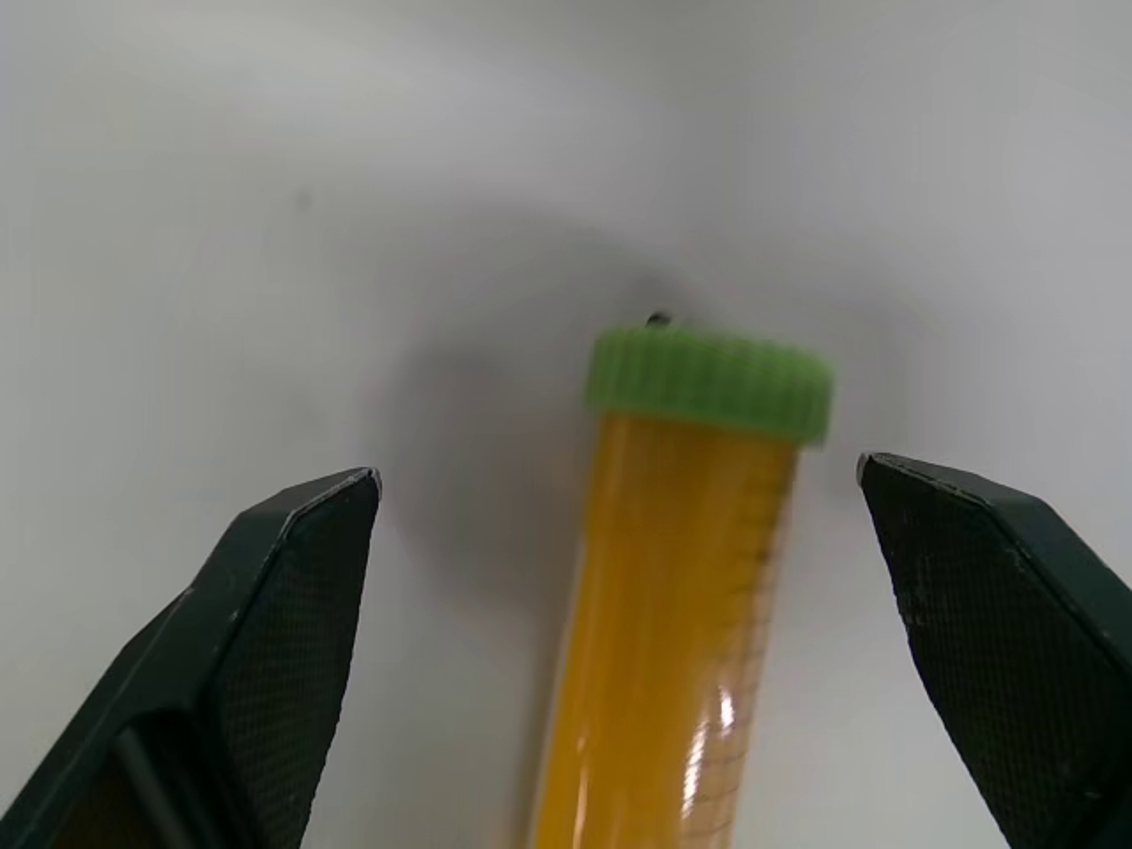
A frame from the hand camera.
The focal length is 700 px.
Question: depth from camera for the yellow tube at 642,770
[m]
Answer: 0.10 metres.

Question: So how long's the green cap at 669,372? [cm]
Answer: 4 centimetres.

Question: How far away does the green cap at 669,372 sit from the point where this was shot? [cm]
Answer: 9 centimetres.

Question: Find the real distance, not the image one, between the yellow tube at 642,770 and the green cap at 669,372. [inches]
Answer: 2 inches.

